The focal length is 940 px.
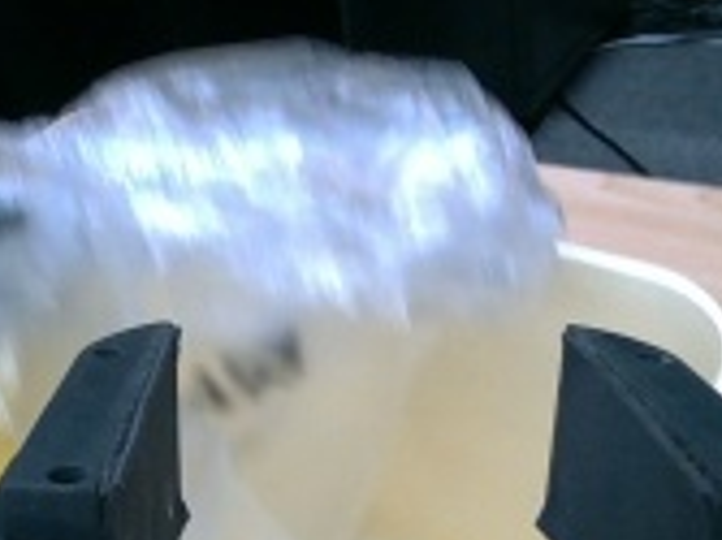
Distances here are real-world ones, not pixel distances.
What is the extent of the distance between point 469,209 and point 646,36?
1931 millimetres

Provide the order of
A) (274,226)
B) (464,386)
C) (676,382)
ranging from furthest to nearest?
1. (464,386)
2. (274,226)
3. (676,382)

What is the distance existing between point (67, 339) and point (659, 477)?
0.116 metres

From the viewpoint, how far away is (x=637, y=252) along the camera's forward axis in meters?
0.430

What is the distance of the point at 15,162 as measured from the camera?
0.560ft

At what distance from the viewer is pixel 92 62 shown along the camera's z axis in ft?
4.779

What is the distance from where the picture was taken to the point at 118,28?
148.3cm

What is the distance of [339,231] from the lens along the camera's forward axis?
180 millimetres

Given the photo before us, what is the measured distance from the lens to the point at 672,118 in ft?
5.672

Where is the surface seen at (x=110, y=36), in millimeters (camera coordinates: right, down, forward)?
(-394, -364, 1471)

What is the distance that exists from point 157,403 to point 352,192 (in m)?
0.104

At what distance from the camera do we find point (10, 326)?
15.6 cm

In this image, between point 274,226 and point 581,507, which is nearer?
point 581,507

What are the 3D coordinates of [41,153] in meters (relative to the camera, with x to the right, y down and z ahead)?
(-0.061, -0.022, 0.175)

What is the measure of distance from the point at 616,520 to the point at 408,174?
0.369 feet

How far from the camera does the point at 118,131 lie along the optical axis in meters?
0.185

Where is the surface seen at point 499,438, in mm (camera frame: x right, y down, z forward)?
(38, 47, 263)

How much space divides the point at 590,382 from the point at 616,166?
1.612 meters

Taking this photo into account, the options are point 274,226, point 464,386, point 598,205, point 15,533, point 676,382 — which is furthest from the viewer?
point 598,205

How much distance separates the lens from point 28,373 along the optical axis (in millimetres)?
162

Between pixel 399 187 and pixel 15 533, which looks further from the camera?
pixel 399 187

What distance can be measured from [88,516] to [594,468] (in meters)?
0.047
